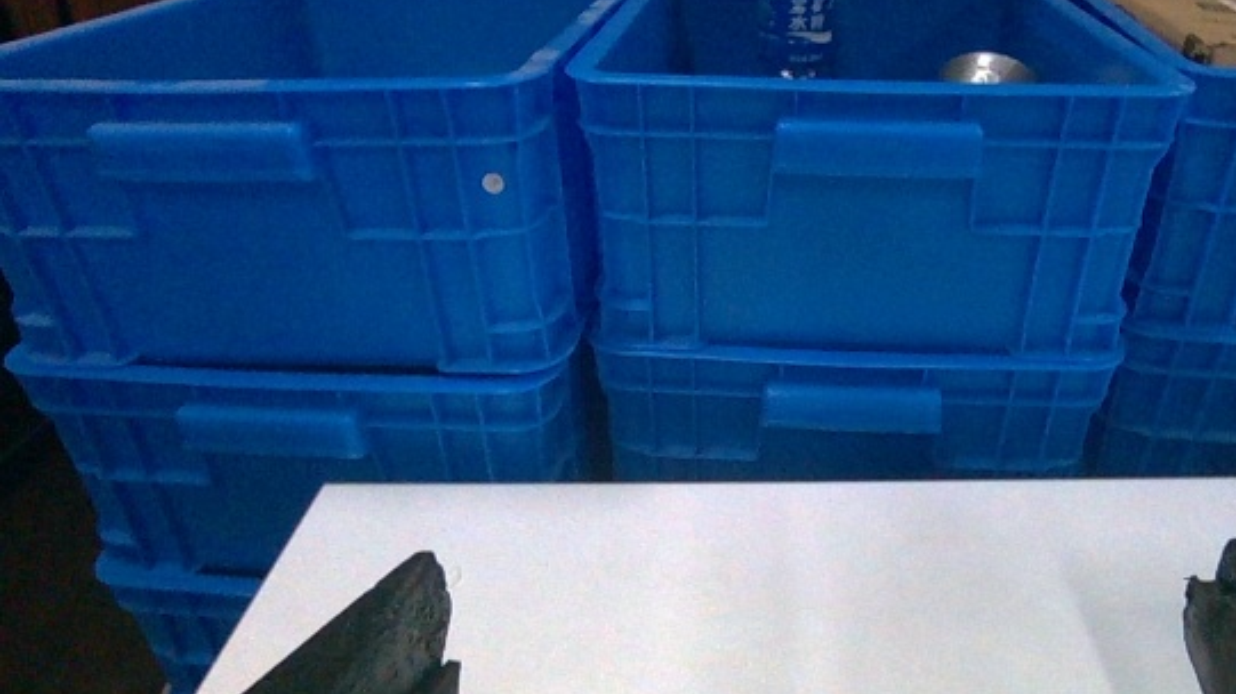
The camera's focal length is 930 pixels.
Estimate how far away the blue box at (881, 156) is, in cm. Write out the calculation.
True size ≈ 29.1 cm
Edge pixels: (595, 156), (1159, 156)
Size in the image = 1159 − 595 = 564 px
Distance from the camera = focal length × true size / size in the image = 930 × 29.1 / 564 = 48.0 cm
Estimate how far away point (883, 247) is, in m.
0.500
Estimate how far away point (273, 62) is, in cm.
74.7
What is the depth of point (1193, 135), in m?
0.508
